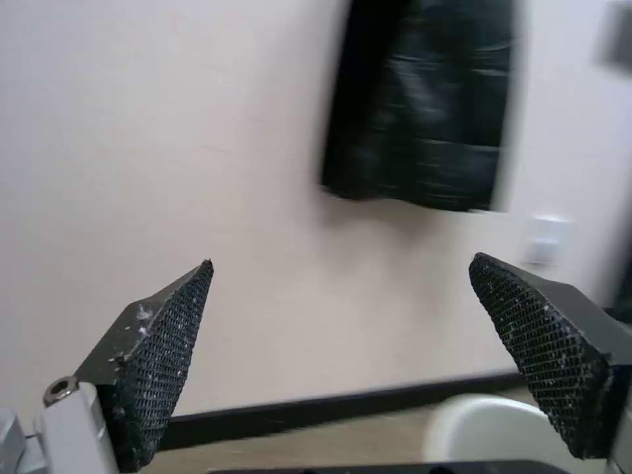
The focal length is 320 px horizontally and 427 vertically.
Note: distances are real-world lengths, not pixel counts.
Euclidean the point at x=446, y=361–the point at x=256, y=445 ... 489 mm
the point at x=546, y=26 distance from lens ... 493 mm
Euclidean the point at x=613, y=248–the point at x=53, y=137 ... 1052 mm
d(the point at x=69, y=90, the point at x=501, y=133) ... 589 mm
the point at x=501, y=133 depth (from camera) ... 456 mm
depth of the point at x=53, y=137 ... 420 mm
